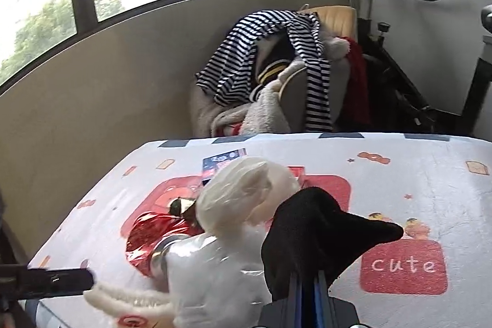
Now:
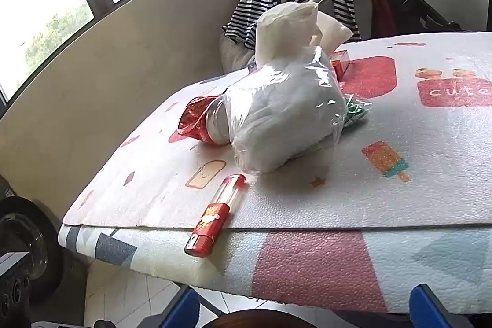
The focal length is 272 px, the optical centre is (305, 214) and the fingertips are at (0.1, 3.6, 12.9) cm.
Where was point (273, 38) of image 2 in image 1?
[216, 217]
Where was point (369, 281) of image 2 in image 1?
out of view
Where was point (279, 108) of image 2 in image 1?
[214, 315]
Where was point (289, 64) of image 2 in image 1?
[227, 254]
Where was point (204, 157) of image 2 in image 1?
[150, 284]
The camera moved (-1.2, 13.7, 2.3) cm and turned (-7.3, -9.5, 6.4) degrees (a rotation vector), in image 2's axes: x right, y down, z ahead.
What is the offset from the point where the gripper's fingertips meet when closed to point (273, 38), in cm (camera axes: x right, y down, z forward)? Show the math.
Match in image 1: (216, 217)
Lens distortion: too large to triangulate
Estimated depth ≈ 20.8 cm
Right of the camera ≈ -2.9 cm
Down from the camera ≈ -15.9 cm
From the fingertips = (right, down, depth) − fingertips = (-2.9, -15.9, 20.8) − (0.1, 3.6, 12.9) = (-3.0, -19.5, 7.9) cm
Would closing now pinch that exact spot? no
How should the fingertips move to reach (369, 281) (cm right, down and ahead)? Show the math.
Match in image 1: out of view, so can't triangulate
Estimated depth ≈ 14.3 cm
Right of the camera ≈ 3.5 cm
Down from the camera ≈ 3.7 cm
From the fingertips = (right, down, depth) − fingertips = (3.5, 3.7, 14.3) − (0.1, 3.6, 12.9) = (3.4, 0.1, 1.4) cm
Would closing now pinch that exact spot? maybe
